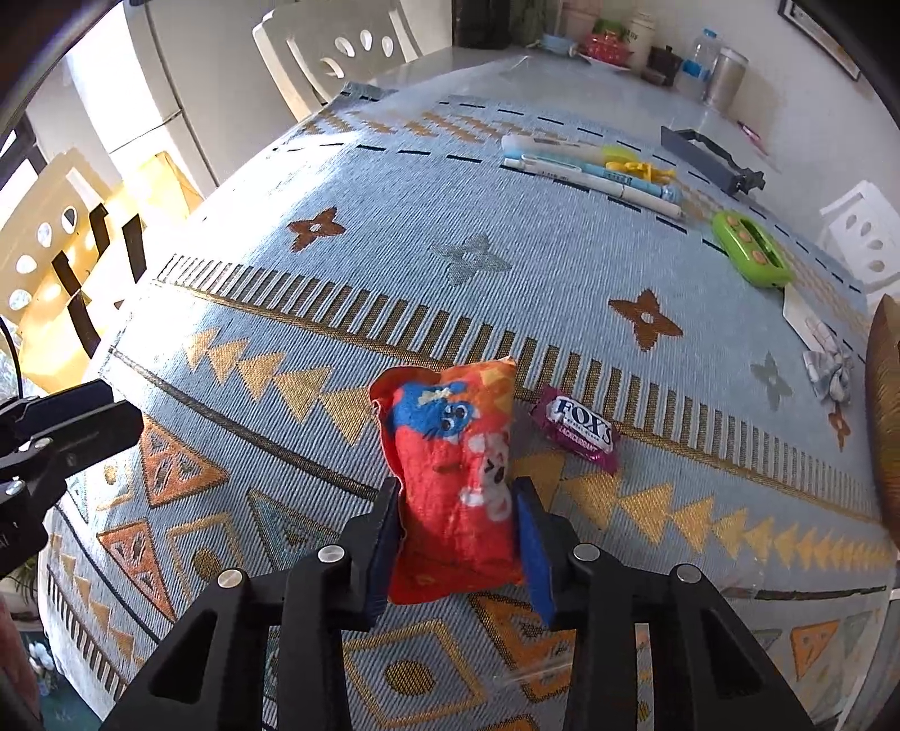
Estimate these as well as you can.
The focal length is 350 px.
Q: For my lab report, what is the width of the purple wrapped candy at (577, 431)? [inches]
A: 0.7 inches
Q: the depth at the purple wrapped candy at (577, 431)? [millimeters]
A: 130 millimeters
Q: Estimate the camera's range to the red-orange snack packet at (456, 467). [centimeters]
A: 10.9 centimeters
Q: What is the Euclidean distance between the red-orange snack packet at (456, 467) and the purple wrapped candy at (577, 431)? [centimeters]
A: 5.3 centimeters
